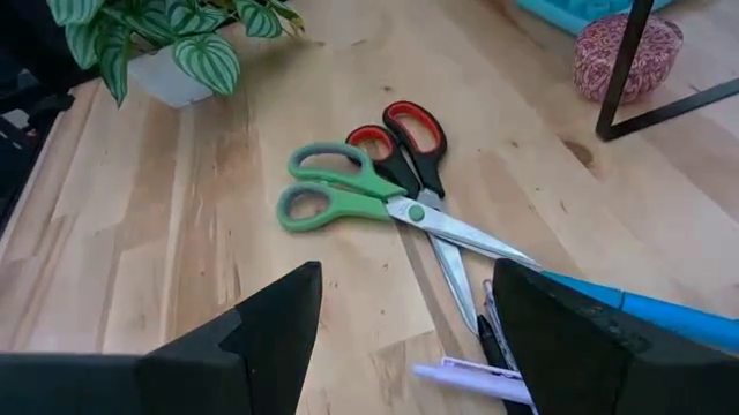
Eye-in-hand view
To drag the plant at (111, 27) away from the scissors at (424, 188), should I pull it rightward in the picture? no
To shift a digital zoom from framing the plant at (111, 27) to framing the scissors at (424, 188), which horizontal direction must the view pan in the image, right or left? right
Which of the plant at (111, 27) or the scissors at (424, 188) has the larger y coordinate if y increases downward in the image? the scissors
